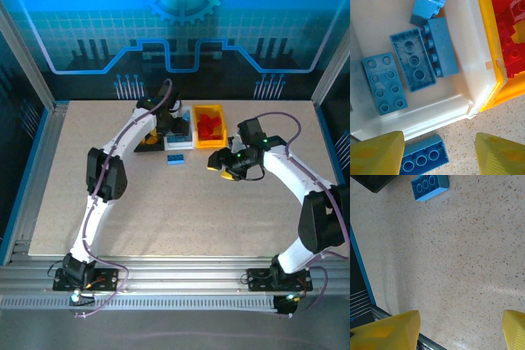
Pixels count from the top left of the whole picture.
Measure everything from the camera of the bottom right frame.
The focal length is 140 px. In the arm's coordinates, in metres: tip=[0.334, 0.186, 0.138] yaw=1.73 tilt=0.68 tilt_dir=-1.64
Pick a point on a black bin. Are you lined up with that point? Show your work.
Black bin: pixel (370, 182)
Spot straight below the gripper: (519, 265)
Gap right in the image ≈ -0.287 m
Gap up in the image ≈ 0.130 m
Image right, in the arm's axes = (cos(yaw), sin(yaw)) = (cos(1.73), sin(1.73)) = (-0.159, 0.987)
Image up, in the arm's axes = (-sin(yaw), cos(yaw)) = (-0.987, -0.159)
Move = gap right × image right + gap up × image up = -0.287 × (-0.159, 0.987) + 0.130 × (-0.987, -0.159) = (-0.083, -0.304) m
Goal = tip + move = (0.334, 0.186) + (-0.083, -0.304) = (0.251, -0.118) m
Length of the move = √((-0.083)² + (-0.304)²) = 0.315 m
Lined up (within 0.02 m)? 0.315 ≥ 0.02, so no
